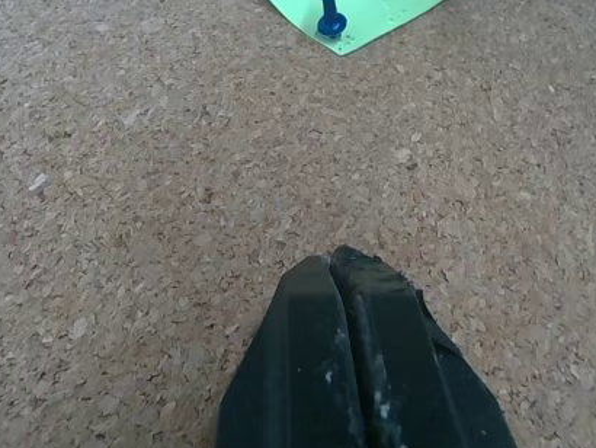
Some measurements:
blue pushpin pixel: (330, 9)
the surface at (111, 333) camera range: 10 cm
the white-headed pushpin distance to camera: Not found
